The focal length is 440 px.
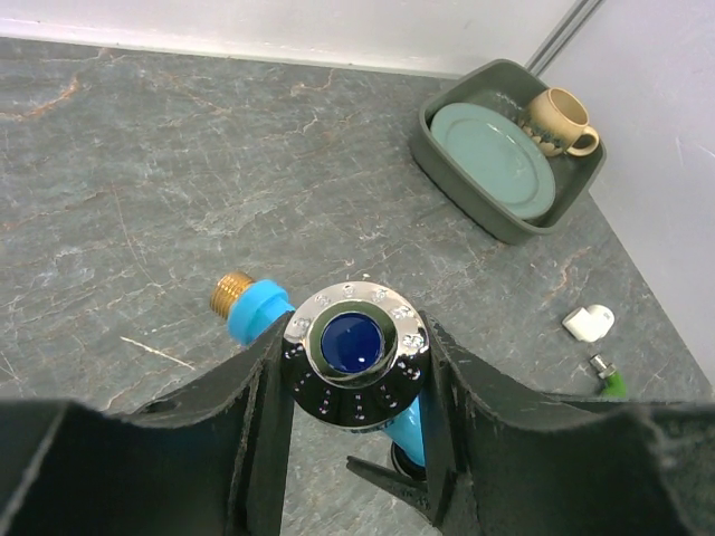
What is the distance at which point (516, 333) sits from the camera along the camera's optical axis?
55.2 centimetres

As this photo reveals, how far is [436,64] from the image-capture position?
0.776 metres

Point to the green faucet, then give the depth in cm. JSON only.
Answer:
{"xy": [611, 381], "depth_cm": 54.9}

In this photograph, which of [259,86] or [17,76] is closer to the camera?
[17,76]

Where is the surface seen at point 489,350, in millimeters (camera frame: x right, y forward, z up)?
(151, 523, -97)

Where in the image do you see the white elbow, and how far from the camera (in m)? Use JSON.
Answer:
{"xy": [589, 322], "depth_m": 0.568}

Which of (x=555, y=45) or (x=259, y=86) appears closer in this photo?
(x=259, y=86)

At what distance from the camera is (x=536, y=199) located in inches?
25.65

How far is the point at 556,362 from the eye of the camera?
0.554m

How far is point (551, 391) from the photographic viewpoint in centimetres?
52.9

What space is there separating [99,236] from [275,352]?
14.58 inches

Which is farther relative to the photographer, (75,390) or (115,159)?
(115,159)

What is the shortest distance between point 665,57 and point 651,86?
0.043 metres

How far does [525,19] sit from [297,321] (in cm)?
83.9

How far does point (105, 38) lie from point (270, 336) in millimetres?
576

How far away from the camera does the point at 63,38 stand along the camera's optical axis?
50.5 centimetres

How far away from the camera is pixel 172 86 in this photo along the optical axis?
52.7cm

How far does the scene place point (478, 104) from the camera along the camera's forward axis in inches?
29.79

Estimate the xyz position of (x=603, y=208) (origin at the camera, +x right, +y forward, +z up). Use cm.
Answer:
(44.0, 79.8, 11.2)
